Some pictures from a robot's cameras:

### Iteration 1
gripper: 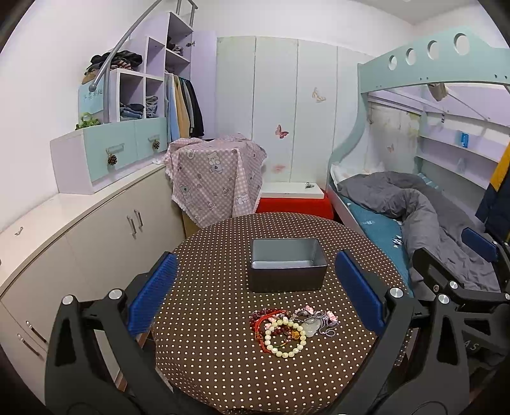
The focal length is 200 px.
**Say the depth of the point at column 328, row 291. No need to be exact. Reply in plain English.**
Somewhere near 13 in.


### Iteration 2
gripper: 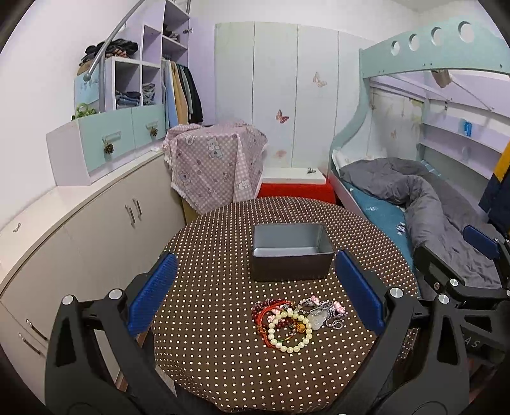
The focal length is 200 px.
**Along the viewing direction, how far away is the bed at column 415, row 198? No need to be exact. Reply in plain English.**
The depth is 36 in.

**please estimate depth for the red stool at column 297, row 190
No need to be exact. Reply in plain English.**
I'd say 63 in.

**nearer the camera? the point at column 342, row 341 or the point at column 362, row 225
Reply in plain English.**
Closer: the point at column 342, row 341


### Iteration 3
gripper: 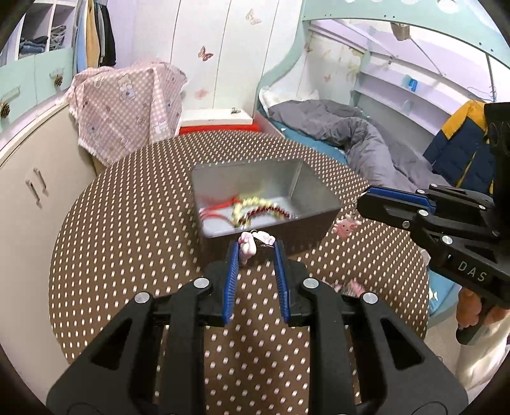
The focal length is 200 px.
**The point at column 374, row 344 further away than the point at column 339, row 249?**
no

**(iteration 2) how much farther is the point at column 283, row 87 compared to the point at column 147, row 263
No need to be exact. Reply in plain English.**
Just about 26 in.

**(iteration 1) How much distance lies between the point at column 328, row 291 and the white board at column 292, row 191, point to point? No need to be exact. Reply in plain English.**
It's about 54 in.


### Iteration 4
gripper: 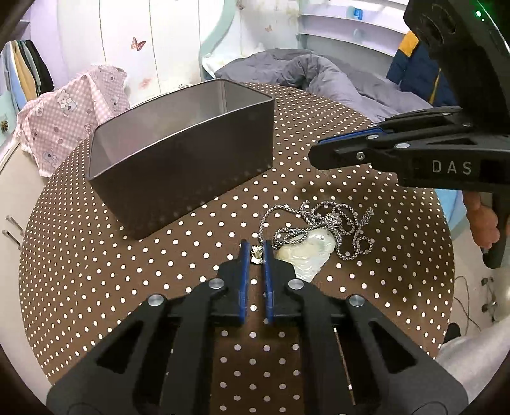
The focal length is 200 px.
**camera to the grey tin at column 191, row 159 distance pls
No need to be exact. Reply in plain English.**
Looks like 5 in.

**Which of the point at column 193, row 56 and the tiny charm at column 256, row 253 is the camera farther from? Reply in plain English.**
The point at column 193, row 56 is further.


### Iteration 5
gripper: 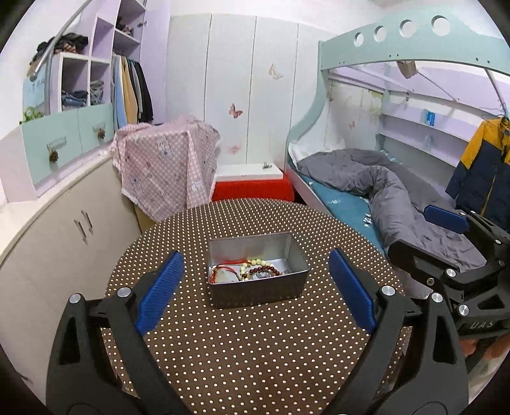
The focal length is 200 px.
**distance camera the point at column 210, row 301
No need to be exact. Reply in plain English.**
I'd say 11 in.

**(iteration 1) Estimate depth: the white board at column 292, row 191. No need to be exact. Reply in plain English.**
Somewhere near 66 in.

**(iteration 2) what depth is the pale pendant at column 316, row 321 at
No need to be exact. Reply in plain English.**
10 in, roughly.

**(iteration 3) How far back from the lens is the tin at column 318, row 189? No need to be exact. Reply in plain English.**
Roughly 9 in.

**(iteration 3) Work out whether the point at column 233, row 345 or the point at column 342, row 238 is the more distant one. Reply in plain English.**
The point at column 342, row 238 is the farther one.

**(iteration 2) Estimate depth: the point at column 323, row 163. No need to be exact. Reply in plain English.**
72 in.

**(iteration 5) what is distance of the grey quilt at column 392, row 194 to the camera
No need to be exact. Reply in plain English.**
Depth: 33 in.

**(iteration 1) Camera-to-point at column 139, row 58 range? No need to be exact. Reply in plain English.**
The depth is 30 in.

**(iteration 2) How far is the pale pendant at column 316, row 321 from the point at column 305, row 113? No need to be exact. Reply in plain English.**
approx 68 in

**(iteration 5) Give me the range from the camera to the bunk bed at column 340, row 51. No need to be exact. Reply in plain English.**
The bunk bed at column 340, row 51 sits about 43 in away.

